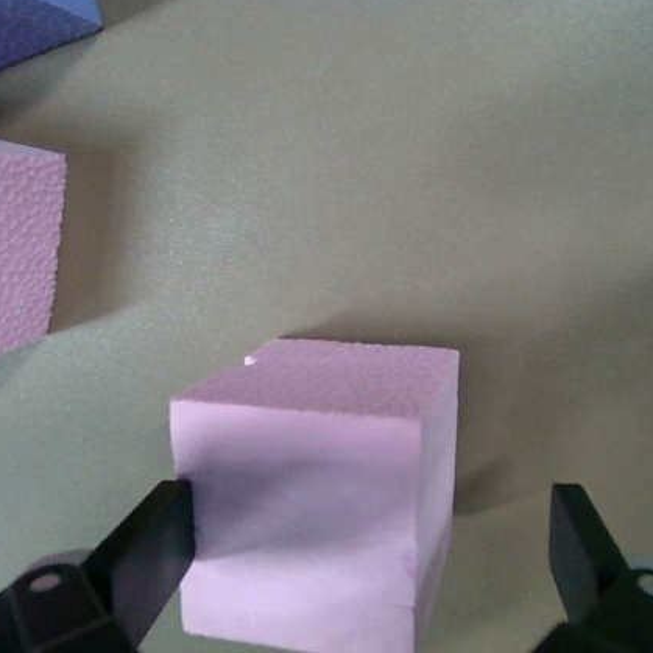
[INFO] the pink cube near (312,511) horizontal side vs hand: left
